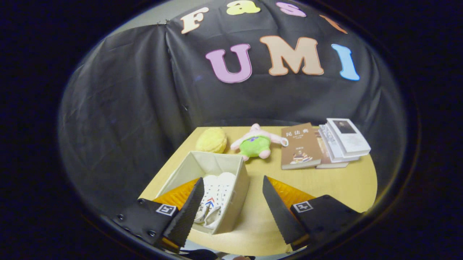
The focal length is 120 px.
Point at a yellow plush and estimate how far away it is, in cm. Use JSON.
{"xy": [211, 140], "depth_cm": 58.0}
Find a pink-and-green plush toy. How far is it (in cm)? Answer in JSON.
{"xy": [257, 142], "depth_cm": 47.9}
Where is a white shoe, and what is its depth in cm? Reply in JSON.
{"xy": [219, 195], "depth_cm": 38.0}
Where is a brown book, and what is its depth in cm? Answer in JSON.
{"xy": [300, 146], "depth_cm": 45.6}
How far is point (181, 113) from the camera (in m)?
0.961
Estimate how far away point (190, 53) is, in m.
0.677
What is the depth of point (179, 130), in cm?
96.9
